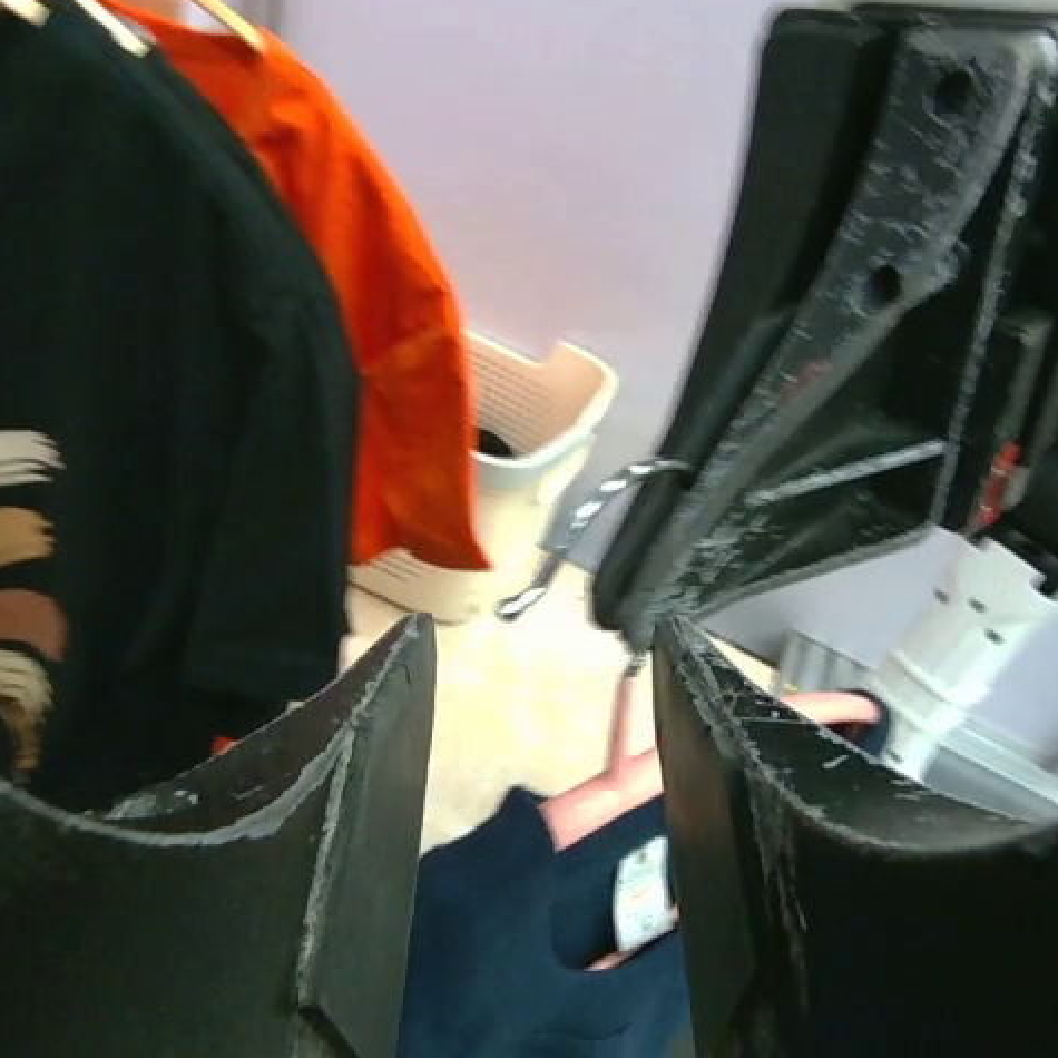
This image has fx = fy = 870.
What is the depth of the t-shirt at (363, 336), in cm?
41.9
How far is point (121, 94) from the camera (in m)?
0.31
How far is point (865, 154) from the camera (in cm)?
16.0
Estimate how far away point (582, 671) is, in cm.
80.8
